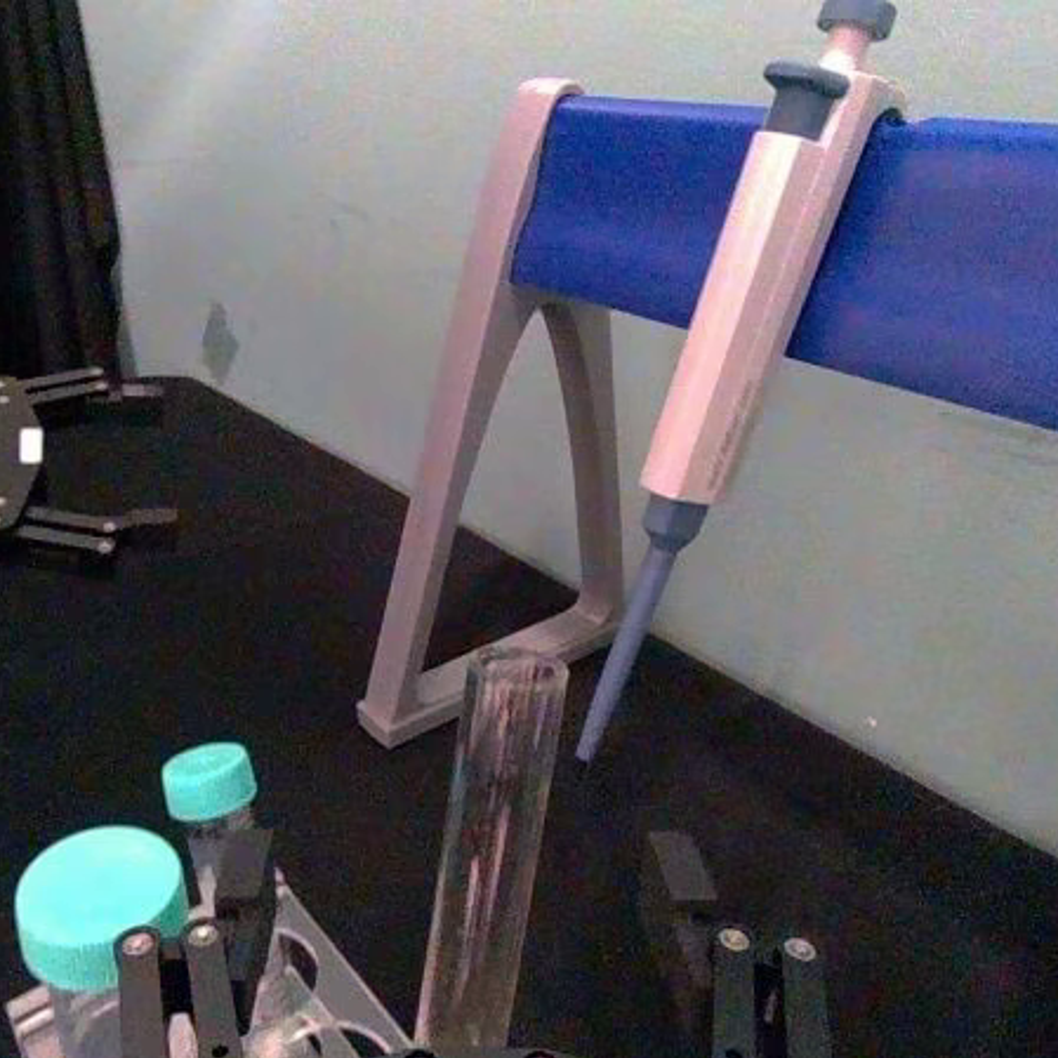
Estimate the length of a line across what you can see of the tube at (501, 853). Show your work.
Physical size ≈ 1.7 cm
Endpoints: (445, 846), (538, 859)
Apparent size = sqrt((538 - 445)^2 + (859 - 846)^2) = 94 px
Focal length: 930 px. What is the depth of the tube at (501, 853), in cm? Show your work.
Depth = focal length * physical size / apparent size = 930 * 1.7 / 94 = 16.8 cm
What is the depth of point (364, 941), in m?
0.331
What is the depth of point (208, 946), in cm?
13.6
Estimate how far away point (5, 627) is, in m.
0.504
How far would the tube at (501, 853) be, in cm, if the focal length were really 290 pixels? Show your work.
Depth = focal length * physical size / apparent size = 290 * 1.7 / 94 = 5.2 cm
